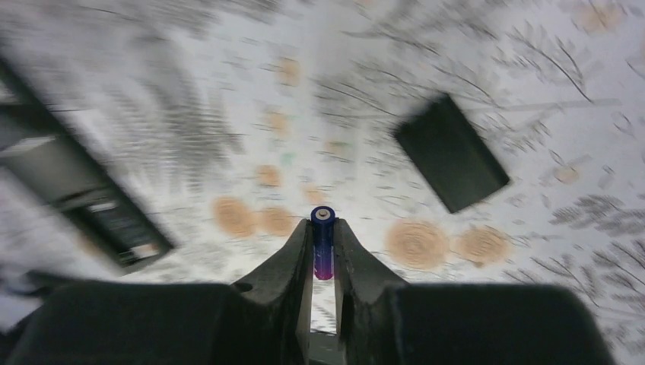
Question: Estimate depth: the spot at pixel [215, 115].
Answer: about 23.4 cm

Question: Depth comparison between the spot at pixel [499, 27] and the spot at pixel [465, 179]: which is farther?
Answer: the spot at pixel [465, 179]

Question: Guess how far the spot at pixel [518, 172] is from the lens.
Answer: about 18.5 cm

